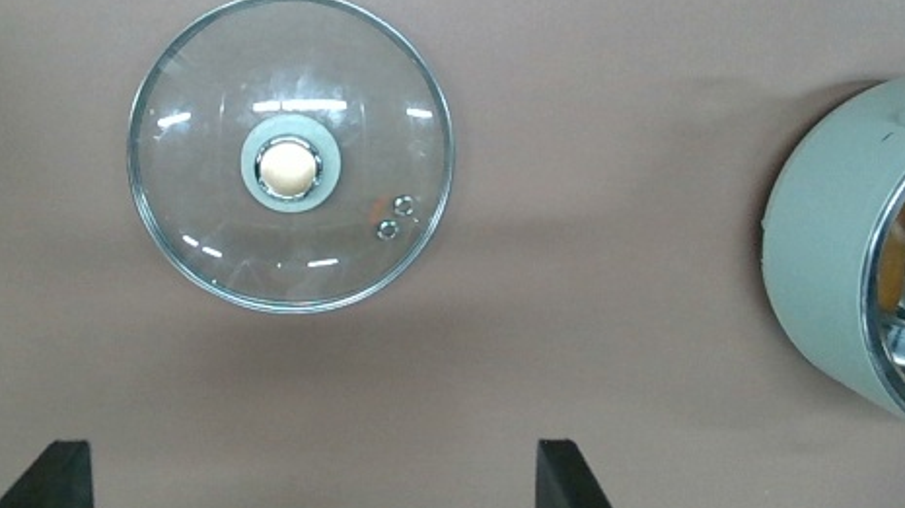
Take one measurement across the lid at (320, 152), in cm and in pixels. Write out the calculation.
Real size: about 23.9 cm
Edges: (129, 152), (452, 152)
Size in the image = 452 - 129 = 323 px
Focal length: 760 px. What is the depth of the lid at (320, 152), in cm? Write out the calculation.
Depth = focal length * real size / size in the image = 760 * 23.9 / 323 = 56.2 cm
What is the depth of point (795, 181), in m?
0.541
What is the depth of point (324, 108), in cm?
55.3
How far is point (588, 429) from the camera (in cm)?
60.2
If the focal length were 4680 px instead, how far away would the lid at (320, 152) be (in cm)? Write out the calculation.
Depth = focal length * real size / size in the image = 4680 * 23.9 / 323 = 346.3 cm
